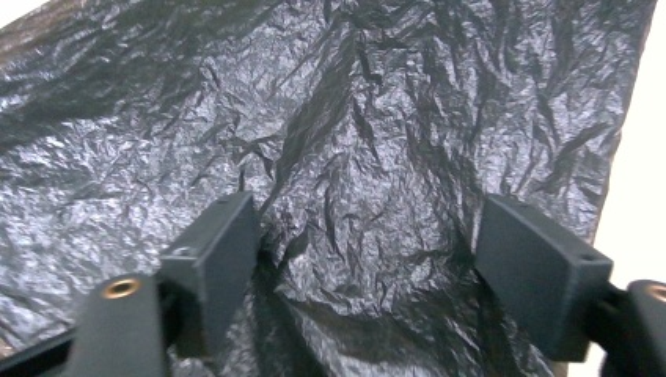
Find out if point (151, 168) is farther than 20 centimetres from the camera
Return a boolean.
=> False
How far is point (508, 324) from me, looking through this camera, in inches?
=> Roughly 3.8 inches from the viewpoint.
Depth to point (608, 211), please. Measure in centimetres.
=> About 12.8 centimetres.
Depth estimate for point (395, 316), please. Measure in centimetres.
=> The depth is 11.6 centimetres.
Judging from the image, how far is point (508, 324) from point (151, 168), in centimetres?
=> Straight line: 13.9 centimetres.
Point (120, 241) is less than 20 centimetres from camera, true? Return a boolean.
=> True
